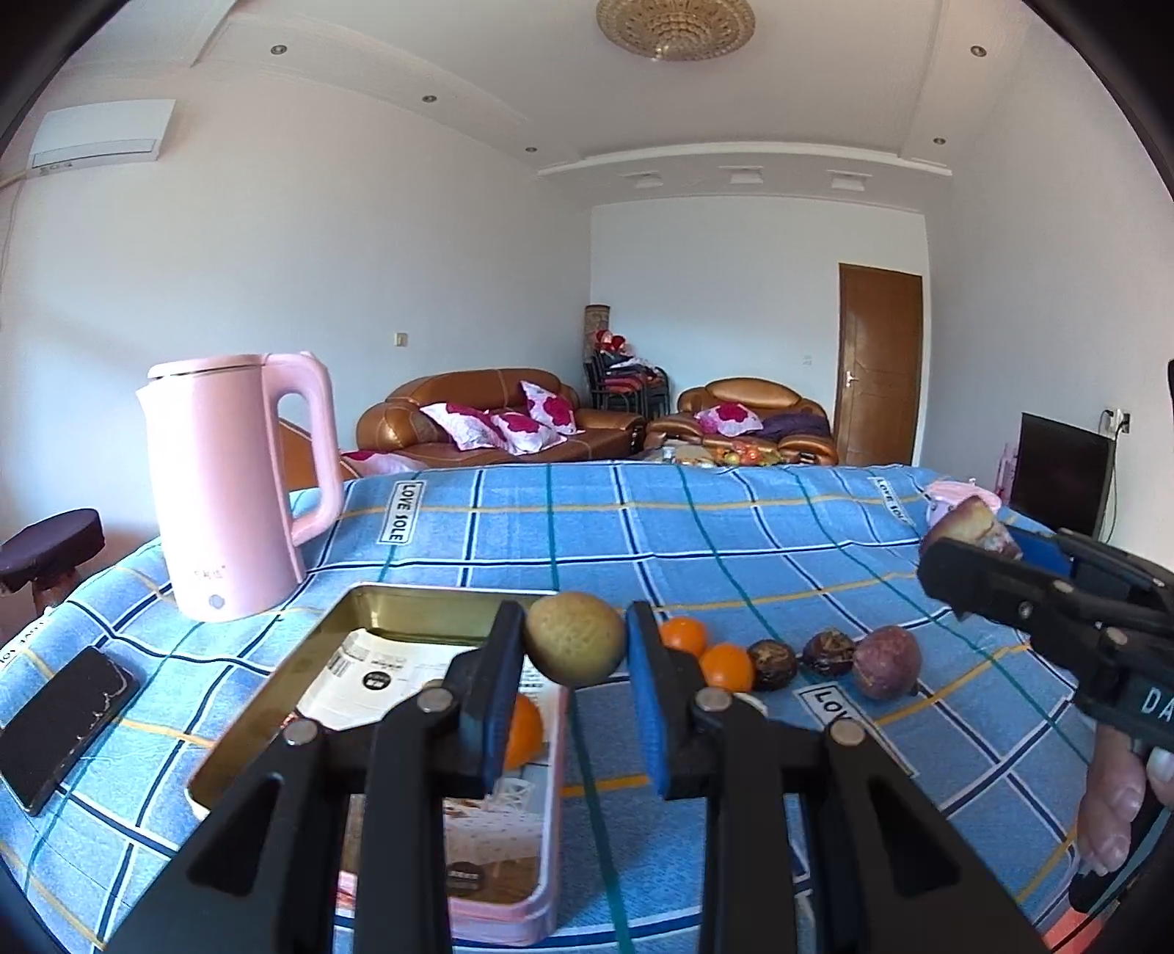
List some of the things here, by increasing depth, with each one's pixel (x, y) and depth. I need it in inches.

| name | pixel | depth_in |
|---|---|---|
| small orange fruit | [524, 740] | 7.2 |
| small orange fruit | [729, 667] | 9.1 |
| dark wrinkled fruit | [775, 663] | 9.5 |
| dark wrinkled fruit | [830, 652] | 9.7 |
| small orange fruit | [688, 635] | 10.4 |
| pink electric kettle | [230, 539] | 11.1 |
| brown leather sofa | [396, 424] | 90.7 |
| pink floral pillow | [469, 428] | 91.3 |
| pink floral pillow | [523, 435] | 103.1 |
| pink floral pillow | [549, 409] | 124.8 |
| pink floral pillow | [728, 419] | 132.0 |
| brown leather sofa | [767, 398] | 141.9 |

